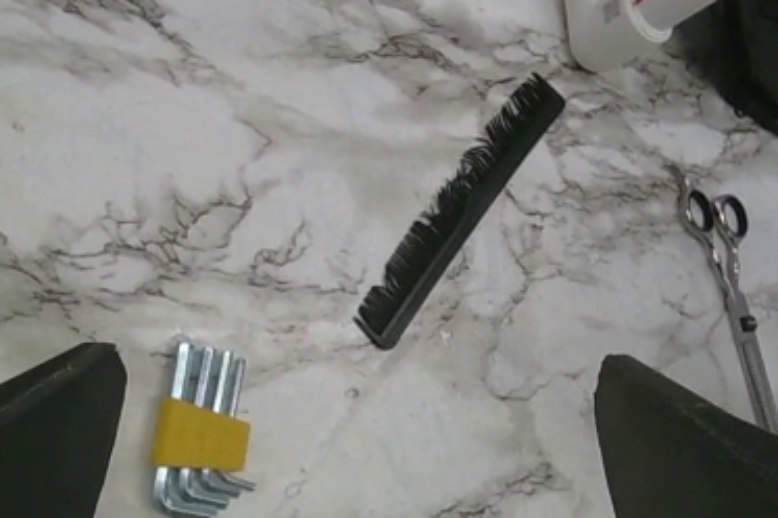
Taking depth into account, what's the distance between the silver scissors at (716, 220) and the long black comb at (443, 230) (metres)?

0.190 metres

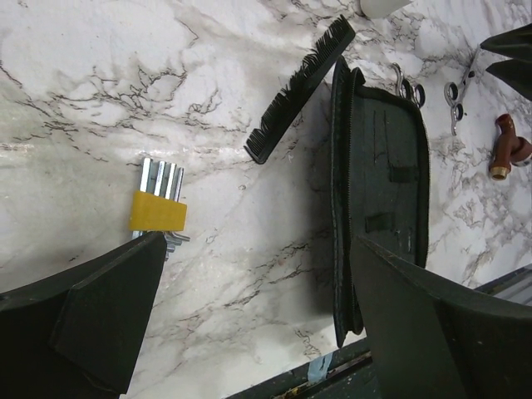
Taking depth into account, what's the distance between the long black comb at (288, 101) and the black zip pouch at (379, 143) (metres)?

0.115 metres

